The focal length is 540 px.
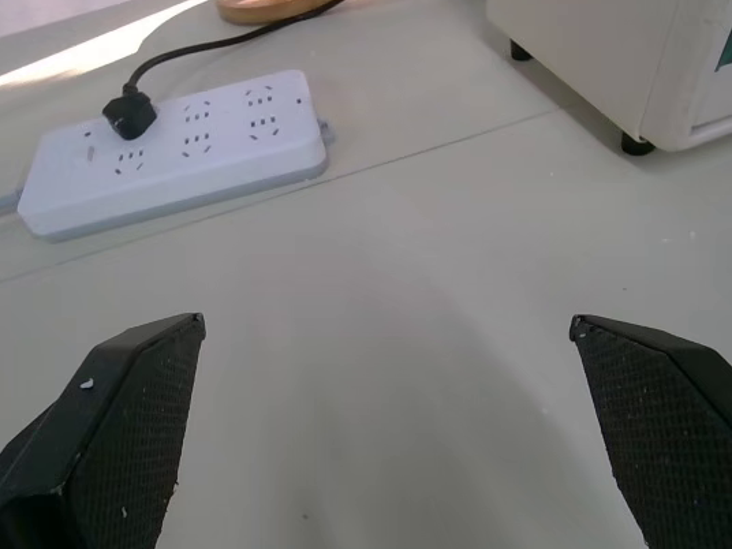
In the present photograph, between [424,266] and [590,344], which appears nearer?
[590,344]

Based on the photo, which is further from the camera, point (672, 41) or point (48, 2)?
point (48, 2)

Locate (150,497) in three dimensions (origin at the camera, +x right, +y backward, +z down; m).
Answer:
(-0.030, -0.072, 0.031)

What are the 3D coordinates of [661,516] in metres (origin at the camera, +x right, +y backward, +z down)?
(0.042, -0.076, 0.034)

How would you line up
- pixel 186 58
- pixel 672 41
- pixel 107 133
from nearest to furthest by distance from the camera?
pixel 672 41 → pixel 107 133 → pixel 186 58

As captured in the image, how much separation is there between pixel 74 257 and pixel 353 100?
0.198m

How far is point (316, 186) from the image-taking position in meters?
0.305

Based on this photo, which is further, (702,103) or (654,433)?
(702,103)

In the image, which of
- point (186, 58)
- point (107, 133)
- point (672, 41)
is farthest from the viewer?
point (186, 58)

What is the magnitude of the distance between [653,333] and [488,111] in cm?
26.8

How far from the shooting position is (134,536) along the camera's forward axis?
0.067 metres

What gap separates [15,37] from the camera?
55.3 centimetres

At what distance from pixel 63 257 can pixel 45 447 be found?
0.271 m

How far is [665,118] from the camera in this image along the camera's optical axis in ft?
0.836

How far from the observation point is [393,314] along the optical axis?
236 millimetres

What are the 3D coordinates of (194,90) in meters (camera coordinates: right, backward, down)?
(-0.128, -0.398, -0.137)

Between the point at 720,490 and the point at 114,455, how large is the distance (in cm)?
7.3

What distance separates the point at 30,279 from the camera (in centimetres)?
28.4

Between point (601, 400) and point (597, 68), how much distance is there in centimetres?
23.5

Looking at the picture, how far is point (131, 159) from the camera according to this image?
0.311 metres

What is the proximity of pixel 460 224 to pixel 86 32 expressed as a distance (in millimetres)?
469

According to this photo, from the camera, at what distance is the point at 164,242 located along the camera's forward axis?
0.291 metres

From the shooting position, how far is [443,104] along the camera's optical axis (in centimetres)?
34.2
